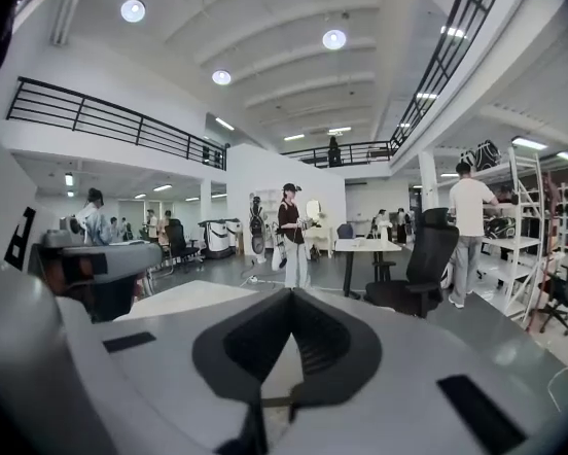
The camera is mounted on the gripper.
Prompt: Which one is farther, camera-wise: the spot at pixel x=269, y=129 or the spot at pixel x=253, y=84?
Response: Probably the spot at pixel x=269, y=129.

Prompt: What distance is the spot at pixel x=244, y=164 from the camera at, in m? Round it.
Response: 4.7m, roughly.

Prompt: ok so the spot at pixel x=276, y=97 and the spot at pixel x=192, y=113, which one is further away from the camera in this shot
Response: The more distant is the spot at pixel x=276, y=97.

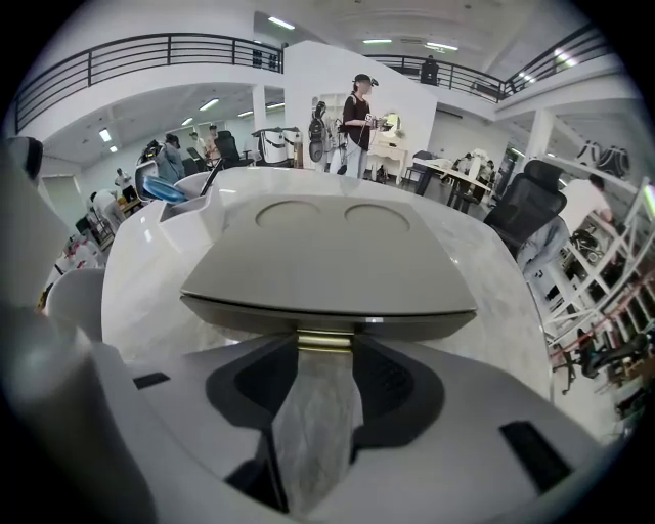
Prompt: Which one is farther, camera-wise: the spot at pixel x=267, y=158 or the spot at pixel x=323, y=373?
Response: Probably the spot at pixel x=267, y=158.

Prompt: What distance is the spot at pixel x=251, y=199 from the camera at, in m? Round it.
Response: 0.3m, roughly.

Prompt: ok so the spot at pixel x=450, y=222 and the spot at pixel x=408, y=296, which one is further away from the camera in this shot
Response: The more distant is the spot at pixel x=450, y=222.

